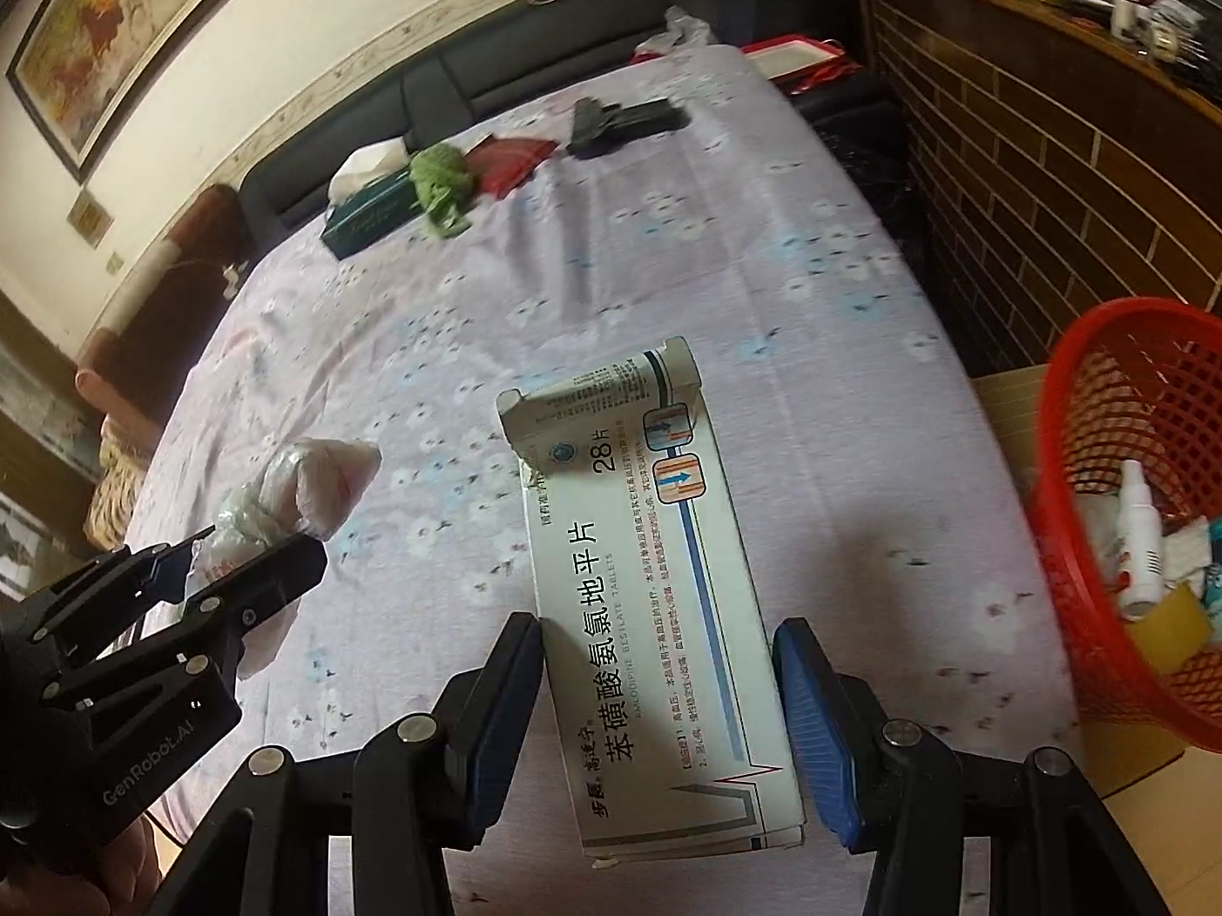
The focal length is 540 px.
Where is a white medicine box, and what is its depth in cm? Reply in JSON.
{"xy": [657, 609], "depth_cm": 11.2}
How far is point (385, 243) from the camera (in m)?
0.497
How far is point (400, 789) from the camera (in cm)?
6.3
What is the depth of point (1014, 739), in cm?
14.5
